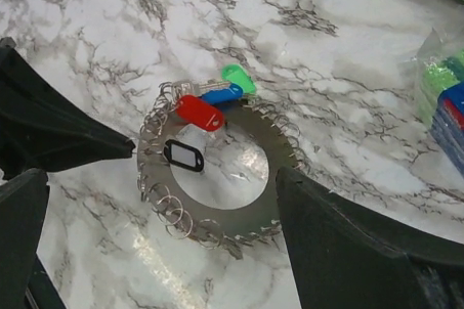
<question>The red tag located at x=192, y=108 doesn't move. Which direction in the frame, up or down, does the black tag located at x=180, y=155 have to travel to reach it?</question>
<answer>up</answer>
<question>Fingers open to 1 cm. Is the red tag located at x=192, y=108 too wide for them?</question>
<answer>yes</answer>
